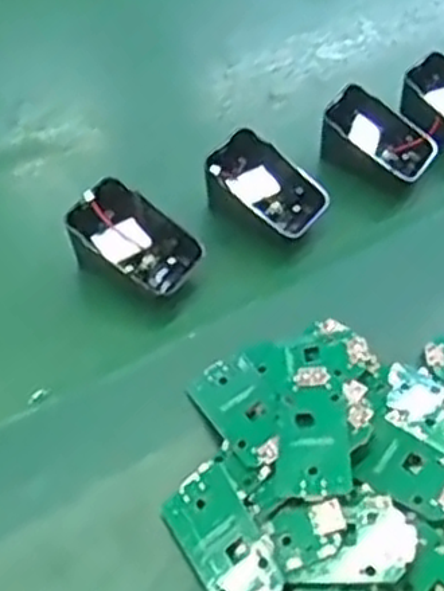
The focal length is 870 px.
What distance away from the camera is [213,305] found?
48.7 cm

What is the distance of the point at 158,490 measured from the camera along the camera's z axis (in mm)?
403

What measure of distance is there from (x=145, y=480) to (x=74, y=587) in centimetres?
5.1

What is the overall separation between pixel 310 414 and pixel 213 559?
7.3 cm

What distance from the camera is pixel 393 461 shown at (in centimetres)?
39.2

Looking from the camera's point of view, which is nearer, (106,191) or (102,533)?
(102,533)

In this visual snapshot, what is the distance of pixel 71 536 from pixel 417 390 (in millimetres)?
173

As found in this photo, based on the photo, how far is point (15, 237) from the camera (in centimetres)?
53.4

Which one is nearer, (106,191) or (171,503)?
(171,503)

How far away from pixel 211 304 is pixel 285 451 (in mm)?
117

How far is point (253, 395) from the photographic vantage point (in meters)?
0.42

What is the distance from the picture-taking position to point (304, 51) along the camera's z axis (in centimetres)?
62.3

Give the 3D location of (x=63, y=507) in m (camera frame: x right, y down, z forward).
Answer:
(-0.067, 0.090, 0.400)

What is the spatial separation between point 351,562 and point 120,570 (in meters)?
0.10

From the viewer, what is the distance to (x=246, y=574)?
1.236 feet

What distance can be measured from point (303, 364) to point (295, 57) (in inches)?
11.22

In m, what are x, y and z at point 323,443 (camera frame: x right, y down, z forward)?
(0.045, 0.064, 0.391)

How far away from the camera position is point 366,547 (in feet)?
1.22

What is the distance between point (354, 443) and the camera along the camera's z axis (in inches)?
15.43

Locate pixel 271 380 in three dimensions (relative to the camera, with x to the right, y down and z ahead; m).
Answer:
(0.024, 0.040, 0.427)
